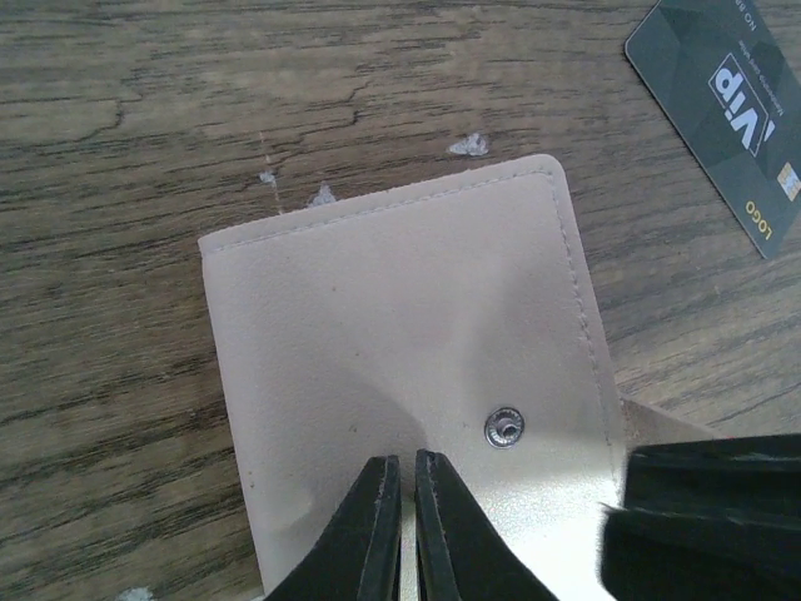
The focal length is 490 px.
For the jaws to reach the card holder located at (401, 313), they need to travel 0 centimeters to the left, 3 centimeters up and 1 centimeter forward.
